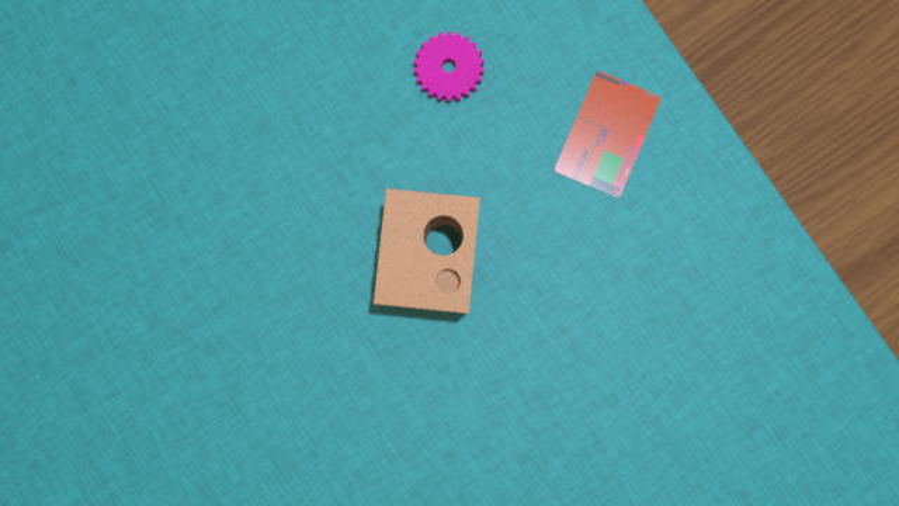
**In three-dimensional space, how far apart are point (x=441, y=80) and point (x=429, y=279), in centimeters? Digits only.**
15.9

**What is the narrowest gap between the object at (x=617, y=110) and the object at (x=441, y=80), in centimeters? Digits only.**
7.8

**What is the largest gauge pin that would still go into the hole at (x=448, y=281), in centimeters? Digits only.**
1.7

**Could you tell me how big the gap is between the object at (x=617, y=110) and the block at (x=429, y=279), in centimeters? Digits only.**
6.6

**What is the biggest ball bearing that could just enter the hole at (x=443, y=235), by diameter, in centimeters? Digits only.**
2.8

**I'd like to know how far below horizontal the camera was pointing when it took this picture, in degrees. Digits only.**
85

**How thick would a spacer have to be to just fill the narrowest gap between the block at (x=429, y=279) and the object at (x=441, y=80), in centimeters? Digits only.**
7.9

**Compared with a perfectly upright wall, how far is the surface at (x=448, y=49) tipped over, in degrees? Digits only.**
90

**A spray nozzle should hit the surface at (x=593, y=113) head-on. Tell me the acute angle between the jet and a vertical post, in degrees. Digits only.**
0

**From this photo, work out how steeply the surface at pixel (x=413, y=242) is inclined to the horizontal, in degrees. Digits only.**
0

